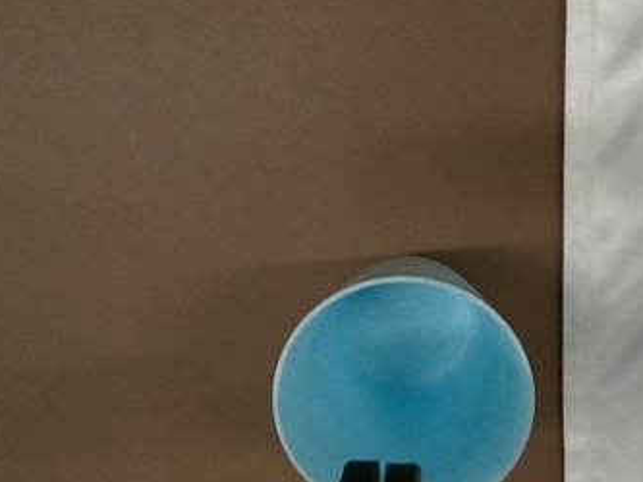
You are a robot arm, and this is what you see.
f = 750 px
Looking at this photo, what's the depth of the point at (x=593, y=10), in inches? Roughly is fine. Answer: 11 inches
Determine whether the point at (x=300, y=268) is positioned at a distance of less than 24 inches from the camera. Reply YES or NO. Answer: YES
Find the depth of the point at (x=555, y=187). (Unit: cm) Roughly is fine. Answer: 28 centimeters
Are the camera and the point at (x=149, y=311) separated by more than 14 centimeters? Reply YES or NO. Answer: YES
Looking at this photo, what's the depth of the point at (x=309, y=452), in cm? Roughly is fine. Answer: 24 centimeters
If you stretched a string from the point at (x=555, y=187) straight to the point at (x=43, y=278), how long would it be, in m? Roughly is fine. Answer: 0.20 meters
